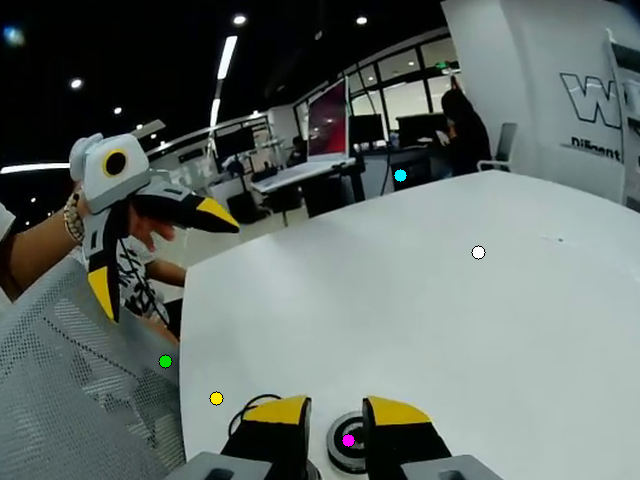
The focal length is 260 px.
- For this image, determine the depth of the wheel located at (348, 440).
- 12.1 cm
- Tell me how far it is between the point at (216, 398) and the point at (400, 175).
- 202.0 cm
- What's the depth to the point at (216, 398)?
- 19.0 cm
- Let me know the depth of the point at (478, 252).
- 32.8 cm
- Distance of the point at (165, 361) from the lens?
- 24.0 cm
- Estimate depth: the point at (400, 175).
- 194.6 cm
